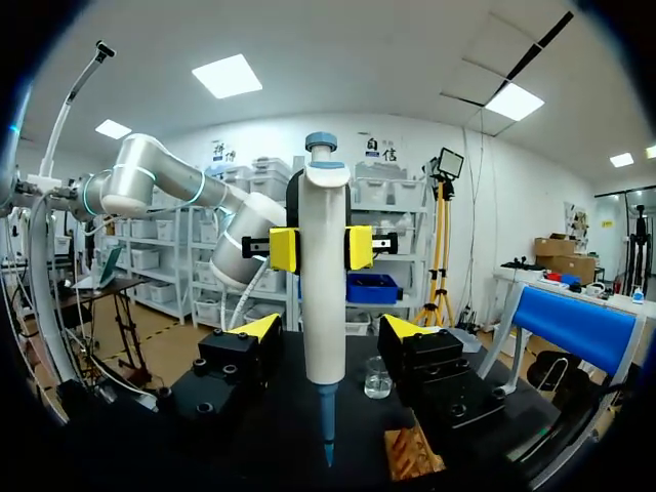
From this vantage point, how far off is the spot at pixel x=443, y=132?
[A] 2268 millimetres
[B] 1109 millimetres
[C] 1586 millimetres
A
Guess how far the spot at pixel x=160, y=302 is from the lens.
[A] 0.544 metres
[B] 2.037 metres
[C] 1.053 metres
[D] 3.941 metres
B
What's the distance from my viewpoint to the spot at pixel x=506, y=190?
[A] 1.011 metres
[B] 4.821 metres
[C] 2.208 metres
C
